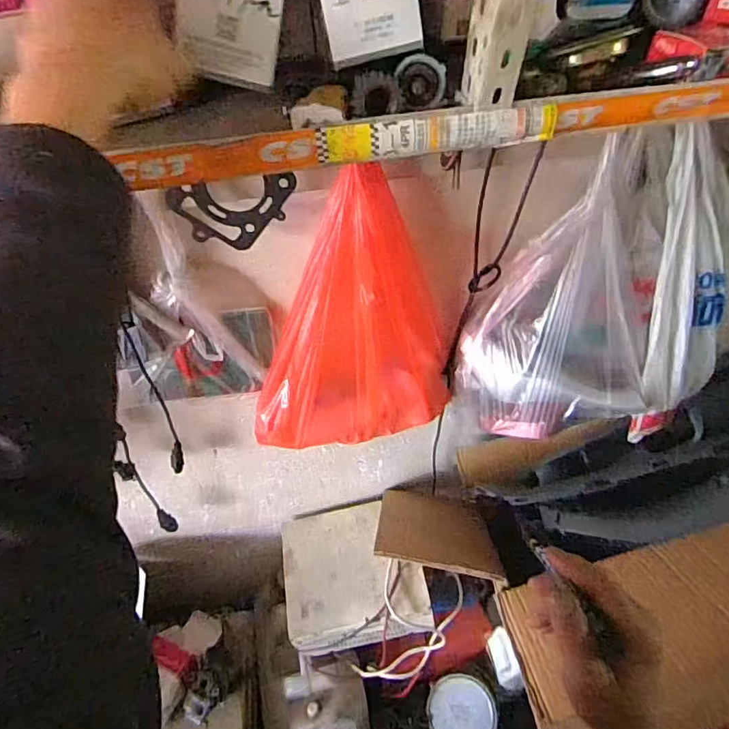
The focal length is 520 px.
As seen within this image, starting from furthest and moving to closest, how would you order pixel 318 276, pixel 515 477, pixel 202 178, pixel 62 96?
1. pixel 515 477
2. pixel 318 276
3. pixel 202 178
4. pixel 62 96

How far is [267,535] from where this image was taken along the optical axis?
1200mm

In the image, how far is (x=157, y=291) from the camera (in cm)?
66.5

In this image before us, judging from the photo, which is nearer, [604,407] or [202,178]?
[202,178]

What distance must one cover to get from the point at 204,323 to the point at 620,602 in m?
0.571

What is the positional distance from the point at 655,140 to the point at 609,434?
50.5 centimetres

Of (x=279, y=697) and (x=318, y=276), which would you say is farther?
(x=279, y=697)

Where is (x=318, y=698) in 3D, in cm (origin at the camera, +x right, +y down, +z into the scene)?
(-9.0, 65.1, 101.0)

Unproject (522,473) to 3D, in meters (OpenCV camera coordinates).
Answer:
(0.306, 0.212, 1.007)

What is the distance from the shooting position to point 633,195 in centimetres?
66.3

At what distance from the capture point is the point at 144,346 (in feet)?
2.306

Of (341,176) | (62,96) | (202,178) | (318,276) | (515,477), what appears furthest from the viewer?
(515,477)

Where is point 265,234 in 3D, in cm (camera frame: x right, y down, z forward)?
(-13.3, -17.4, 70.1)

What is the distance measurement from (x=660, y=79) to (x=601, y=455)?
68.2 cm

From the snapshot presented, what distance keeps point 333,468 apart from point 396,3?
83.1cm

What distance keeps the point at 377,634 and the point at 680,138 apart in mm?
919

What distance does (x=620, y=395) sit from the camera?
0.752m

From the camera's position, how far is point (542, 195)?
701mm

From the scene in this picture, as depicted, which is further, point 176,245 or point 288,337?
point 288,337

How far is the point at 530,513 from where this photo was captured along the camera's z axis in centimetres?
86.8

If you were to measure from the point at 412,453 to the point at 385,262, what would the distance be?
0.506 meters

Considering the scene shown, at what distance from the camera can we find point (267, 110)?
1.330ft

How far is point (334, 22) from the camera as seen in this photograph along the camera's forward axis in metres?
0.374
